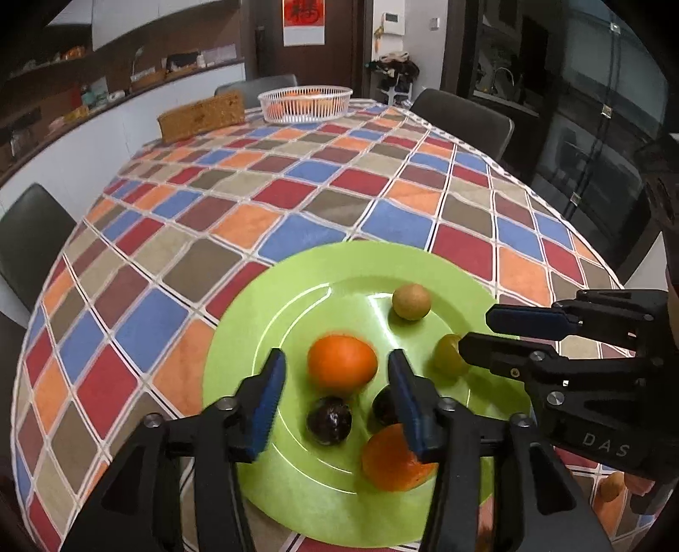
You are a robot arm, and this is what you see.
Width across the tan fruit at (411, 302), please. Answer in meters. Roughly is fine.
0.03 meters
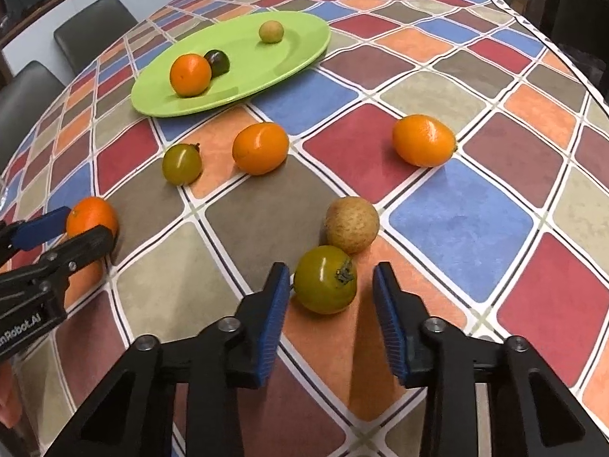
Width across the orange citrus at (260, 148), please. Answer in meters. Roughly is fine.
0.03 meters
